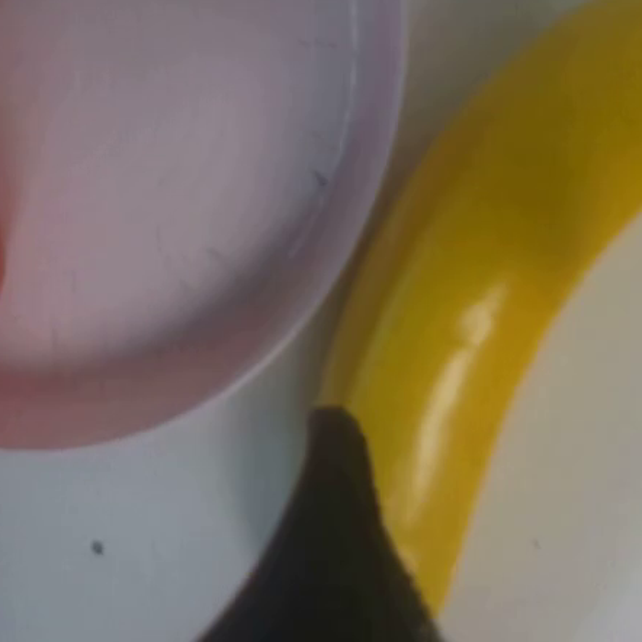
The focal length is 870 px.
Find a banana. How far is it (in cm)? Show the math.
Position in the image: (586, 127)
Edge pixels: (405, 189), (573, 287)
Size in pixels = sqrt((573 - 405)**2 + (287 - 189)**2) = 194 px
Actual size ~ 3.6 cm
Depth = focal length * actual size / size in pixels = 870 * 3.6 / 194 = 16.1 cm
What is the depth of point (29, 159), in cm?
21.5
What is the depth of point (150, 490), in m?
0.22
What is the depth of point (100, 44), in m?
0.21
